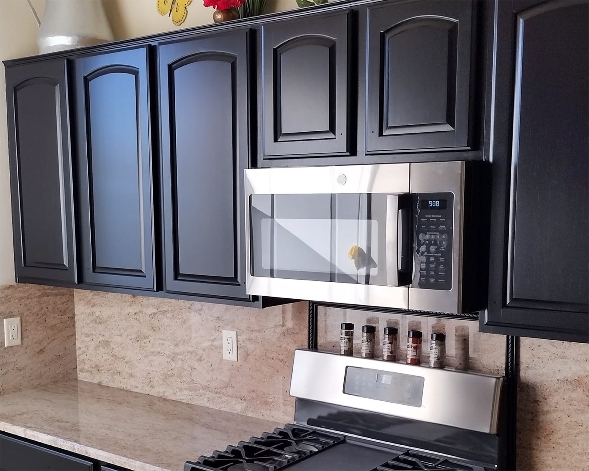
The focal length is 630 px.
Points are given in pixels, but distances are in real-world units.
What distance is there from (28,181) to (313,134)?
1379 millimetres

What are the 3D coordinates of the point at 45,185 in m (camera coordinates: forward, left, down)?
(2.50, 0.99, -0.20)

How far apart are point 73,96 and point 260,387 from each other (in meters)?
1.30

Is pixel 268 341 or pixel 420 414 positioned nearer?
pixel 420 414

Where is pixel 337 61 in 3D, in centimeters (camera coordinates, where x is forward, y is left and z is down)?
(172, -12, -47)

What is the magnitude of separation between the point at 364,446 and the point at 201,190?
3.12 feet

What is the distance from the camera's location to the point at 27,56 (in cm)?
272

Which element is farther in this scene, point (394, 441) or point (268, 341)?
point (268, 341)

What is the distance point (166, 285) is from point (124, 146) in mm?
521

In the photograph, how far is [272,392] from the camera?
2303 millimetres

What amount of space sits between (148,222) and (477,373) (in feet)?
3.86

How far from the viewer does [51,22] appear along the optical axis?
2.50 metres

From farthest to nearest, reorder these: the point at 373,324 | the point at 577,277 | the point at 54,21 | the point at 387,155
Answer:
the point at 54,21 > the point at 373,324 > the point at 387,155 > the point at 577,277

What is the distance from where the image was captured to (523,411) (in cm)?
178

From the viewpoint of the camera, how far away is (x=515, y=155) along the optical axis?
4.88 feet

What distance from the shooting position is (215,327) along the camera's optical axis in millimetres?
2469

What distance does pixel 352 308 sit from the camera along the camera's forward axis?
2.08 meters

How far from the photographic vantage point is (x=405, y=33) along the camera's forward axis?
1603 millimetres

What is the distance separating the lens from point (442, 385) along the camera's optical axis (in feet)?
6.00

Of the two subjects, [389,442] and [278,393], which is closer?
[389,442]

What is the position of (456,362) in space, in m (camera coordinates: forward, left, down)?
(1.89, -0.48, 0.38)

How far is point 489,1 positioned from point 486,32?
7 cm

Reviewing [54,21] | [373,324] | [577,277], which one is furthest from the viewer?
[54,21]
